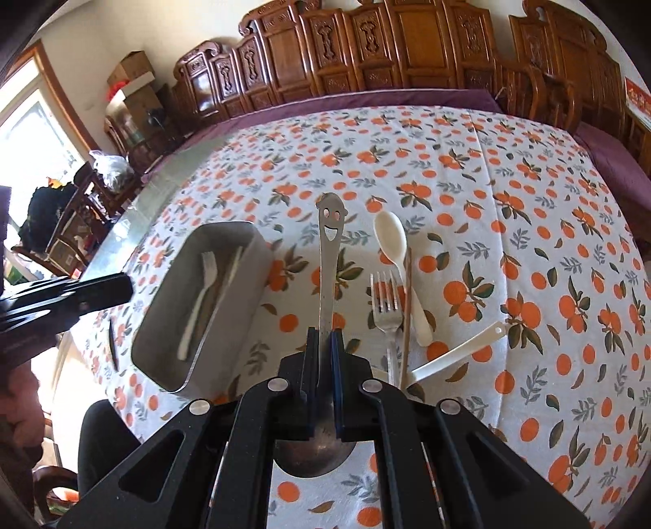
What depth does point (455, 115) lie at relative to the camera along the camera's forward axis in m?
0.423

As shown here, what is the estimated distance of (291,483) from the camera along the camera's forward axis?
0.525ft

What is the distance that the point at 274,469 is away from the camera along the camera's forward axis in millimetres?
171

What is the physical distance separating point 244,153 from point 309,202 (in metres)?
0.335

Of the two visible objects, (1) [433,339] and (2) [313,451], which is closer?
(2) [313,451]

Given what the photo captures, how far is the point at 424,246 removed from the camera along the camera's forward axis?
0.259 m

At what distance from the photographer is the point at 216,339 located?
217 millimetres

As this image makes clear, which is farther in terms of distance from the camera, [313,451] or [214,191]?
[214,191]

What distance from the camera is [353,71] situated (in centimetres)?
92.5

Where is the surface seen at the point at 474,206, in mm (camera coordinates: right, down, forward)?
(191, -86, 270)

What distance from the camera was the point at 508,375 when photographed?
161mm

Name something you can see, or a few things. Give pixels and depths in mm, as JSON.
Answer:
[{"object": "smiley-face handle", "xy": [330, 252], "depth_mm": 137}, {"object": "cream spoon", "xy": [393, 244], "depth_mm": 265}, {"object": "tray", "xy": [163, 354], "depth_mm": 266}, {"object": "white soup spoon", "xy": [460, 350], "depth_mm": 167}, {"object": "steel fork", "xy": [385, 301], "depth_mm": 237}, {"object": "brown chopstick", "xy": [407, 309], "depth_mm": 217}]

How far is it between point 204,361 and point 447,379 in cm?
21.5

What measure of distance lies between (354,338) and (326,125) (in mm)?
502

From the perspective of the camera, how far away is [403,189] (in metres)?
0.321

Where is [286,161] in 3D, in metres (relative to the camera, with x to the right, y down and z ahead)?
(-0.075, -0.223, 0.457)

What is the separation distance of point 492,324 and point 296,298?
0.202m
